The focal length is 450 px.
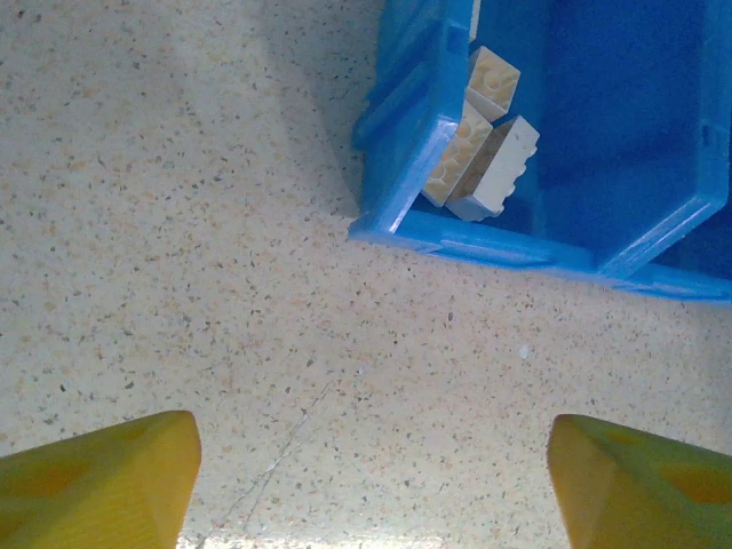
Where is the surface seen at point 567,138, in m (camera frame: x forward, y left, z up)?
(0.286, -0.130, 0.087)

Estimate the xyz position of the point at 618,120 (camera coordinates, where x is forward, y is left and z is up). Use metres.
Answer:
(0.251, -0.144, 0.087)

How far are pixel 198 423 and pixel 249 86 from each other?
7.30 inches

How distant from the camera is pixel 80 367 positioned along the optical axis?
212mm

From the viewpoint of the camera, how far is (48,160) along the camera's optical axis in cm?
21.2

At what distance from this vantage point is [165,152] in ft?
0.759

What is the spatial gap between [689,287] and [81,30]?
1.218 ft

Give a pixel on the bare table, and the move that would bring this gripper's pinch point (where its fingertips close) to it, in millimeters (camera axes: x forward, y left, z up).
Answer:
(228, 286), offset (146, 75, 27)

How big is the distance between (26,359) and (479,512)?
10.67 inches

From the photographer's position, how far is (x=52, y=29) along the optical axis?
21.6cm

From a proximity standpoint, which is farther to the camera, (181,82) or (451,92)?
(181,82)

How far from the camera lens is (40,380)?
0.677ft

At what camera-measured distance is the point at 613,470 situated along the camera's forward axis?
0.069 metres

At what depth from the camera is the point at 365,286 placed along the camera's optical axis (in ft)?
0.876

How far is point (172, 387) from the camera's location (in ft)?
0.743

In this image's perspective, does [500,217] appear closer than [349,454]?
No

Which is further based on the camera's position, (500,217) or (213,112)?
(500,217)

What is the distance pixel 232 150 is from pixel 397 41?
0.109 metres
